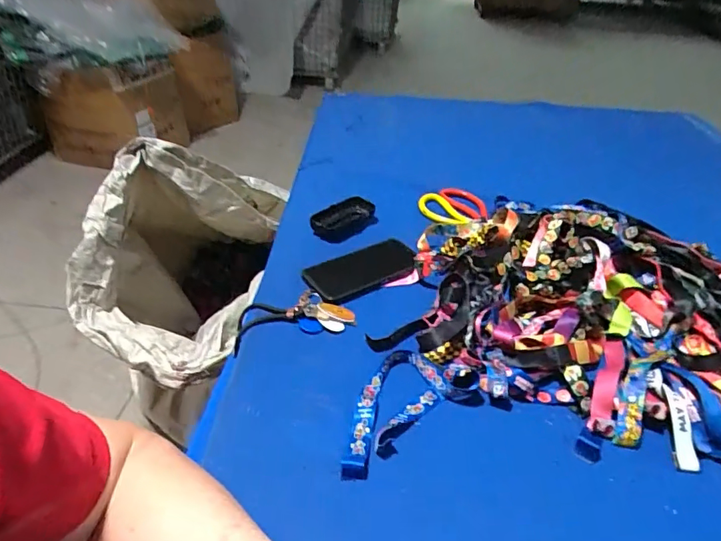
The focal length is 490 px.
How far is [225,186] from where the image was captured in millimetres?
994

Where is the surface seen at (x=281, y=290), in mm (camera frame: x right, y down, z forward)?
(-152, 38, 945)

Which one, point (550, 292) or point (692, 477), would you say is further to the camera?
point (550, 292)

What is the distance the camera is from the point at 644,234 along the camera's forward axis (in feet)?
2.122

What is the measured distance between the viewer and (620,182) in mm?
1400

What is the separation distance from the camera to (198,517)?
0.337 meters

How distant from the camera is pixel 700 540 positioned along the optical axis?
0.414 m

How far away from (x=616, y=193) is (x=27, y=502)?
152.3 cm

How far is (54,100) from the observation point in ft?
7.229

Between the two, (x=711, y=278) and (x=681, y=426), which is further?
(x=711, y=278)

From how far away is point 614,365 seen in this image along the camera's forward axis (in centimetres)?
52.4

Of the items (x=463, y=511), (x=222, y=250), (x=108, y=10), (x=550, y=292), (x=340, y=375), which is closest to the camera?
(x=463, y=511)

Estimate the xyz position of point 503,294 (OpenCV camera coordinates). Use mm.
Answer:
(178, 29, 610)

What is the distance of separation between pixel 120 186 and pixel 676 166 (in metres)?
1.302

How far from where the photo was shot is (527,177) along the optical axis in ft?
4.918

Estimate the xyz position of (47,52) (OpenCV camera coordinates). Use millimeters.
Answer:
(-1331, -925, 2087)

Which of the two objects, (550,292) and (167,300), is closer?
(550,292)

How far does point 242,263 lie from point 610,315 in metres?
1.104

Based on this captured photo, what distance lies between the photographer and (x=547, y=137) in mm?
1385

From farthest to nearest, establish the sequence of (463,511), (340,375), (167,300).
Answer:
(167,300) → (340,375) → (463,511)

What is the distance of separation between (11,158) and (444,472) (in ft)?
8.363

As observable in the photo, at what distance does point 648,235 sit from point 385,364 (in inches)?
15.64

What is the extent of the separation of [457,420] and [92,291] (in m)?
0.713
